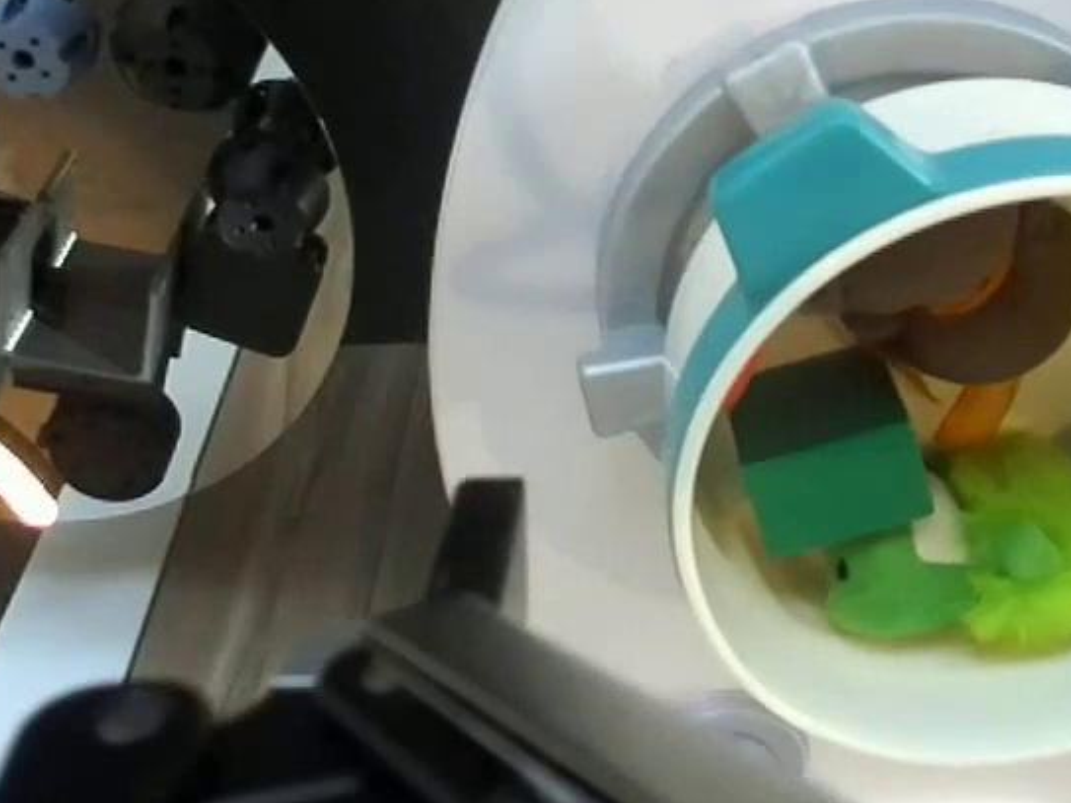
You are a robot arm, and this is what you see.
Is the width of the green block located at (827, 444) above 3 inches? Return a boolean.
false
